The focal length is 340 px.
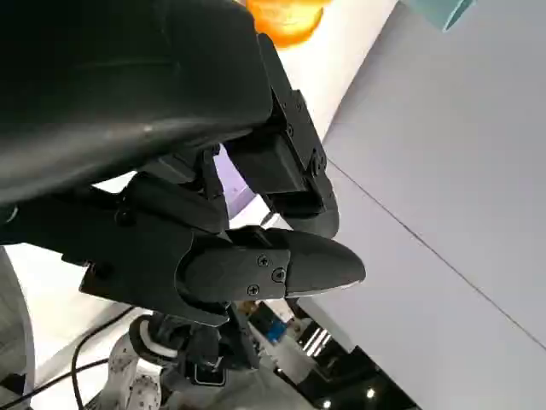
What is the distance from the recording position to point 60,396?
1.517ft

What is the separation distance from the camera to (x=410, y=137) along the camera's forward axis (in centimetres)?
56.1

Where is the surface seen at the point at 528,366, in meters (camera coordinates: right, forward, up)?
(0.467, 0.618, -0.298)

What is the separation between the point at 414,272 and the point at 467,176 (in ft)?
0.760

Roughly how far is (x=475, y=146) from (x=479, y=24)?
0.558ft

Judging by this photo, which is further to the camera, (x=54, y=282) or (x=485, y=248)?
(x=485, y=248)

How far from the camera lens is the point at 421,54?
1.611 feet

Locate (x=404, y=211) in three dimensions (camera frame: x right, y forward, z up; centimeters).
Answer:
(23.8, 62.9, -1.0)

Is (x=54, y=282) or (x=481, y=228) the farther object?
(x=481, y=228)

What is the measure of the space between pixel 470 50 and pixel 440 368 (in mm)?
655

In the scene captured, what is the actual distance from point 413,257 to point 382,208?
0.116 meters

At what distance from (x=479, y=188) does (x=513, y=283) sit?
18.1 centimetres

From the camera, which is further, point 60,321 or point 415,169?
point 415,169

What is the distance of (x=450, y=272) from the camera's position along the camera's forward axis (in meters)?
0.627

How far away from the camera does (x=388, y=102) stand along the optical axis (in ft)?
1.822

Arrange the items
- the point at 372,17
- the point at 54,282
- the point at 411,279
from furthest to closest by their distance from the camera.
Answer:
1. the point at 411,279
2. the point at 372,17
3. the point at 54,282

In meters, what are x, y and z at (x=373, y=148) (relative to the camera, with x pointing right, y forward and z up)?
(0.173, 0.609, 0.106)

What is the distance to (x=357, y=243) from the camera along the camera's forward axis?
0.729 meters

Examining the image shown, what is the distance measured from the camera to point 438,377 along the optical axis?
29.94 inches

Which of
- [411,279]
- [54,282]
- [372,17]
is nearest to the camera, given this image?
[54,282]

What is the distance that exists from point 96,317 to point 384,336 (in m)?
0.657

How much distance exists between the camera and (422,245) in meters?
0.637

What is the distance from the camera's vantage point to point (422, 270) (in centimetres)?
66.1
